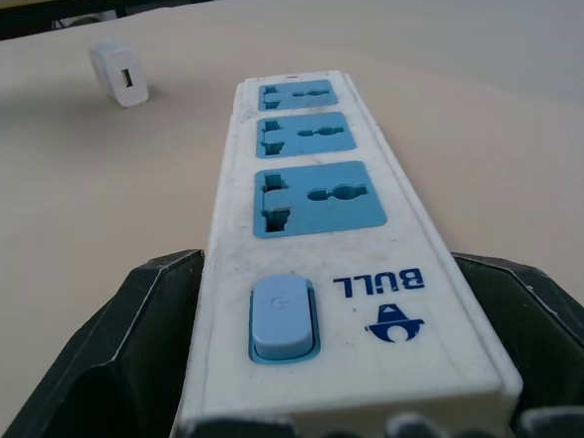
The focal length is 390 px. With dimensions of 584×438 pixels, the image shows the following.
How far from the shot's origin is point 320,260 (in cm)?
8.1

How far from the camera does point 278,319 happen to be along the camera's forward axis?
2.63 inches

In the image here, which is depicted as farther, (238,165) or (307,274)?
(238,165)

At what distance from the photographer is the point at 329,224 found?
91 millimetres

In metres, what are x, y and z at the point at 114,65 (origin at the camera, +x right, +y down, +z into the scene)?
(-0.126, -0.108, 0.275)

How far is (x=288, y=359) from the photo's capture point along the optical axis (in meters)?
0.065

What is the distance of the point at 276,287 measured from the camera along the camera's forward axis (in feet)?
0.236

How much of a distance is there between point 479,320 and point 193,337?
0.165 feet

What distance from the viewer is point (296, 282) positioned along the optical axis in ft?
0.239

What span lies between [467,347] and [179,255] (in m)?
0.061

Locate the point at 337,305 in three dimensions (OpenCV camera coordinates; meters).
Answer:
(0.008, 0.016, 0.072)

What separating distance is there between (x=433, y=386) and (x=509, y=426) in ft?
0.047

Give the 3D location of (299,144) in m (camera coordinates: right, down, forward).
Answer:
(0.003, -0.024, 0.128)

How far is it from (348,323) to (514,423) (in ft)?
0.099

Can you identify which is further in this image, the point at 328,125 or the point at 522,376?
the point at 328,125

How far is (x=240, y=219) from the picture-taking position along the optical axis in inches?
3.77

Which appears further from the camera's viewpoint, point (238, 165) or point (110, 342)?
point (238, 165)

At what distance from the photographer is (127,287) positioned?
70 millimetres

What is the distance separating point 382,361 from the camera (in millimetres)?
63

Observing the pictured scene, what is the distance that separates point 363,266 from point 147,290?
0.041 meters
